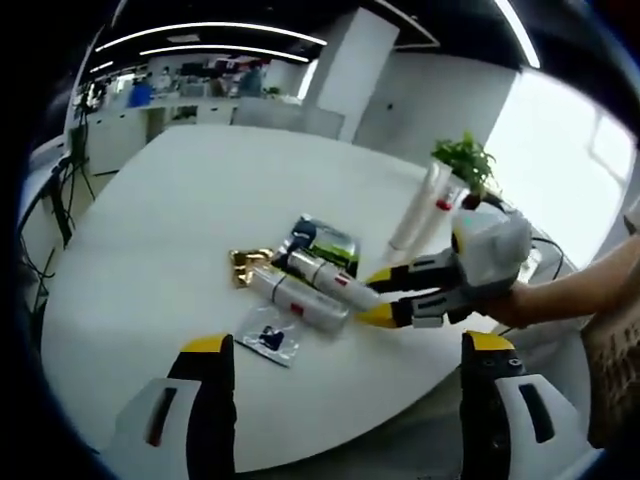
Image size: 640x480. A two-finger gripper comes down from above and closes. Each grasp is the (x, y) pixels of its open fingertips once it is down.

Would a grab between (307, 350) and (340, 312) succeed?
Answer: No

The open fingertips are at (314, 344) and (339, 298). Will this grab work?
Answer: No

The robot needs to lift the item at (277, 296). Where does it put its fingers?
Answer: [[281, 269], [290, 328]]

